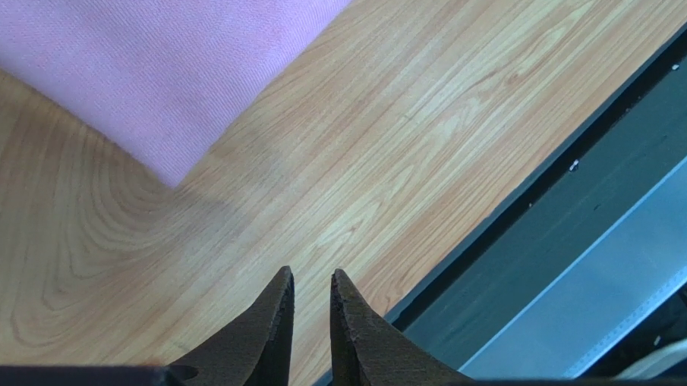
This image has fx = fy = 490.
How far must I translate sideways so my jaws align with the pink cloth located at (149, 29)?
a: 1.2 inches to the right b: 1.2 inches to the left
b

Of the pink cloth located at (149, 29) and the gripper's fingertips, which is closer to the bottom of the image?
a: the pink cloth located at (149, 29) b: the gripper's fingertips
b

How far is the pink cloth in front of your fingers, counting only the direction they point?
0.3 inches

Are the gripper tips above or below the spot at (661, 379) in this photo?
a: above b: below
a

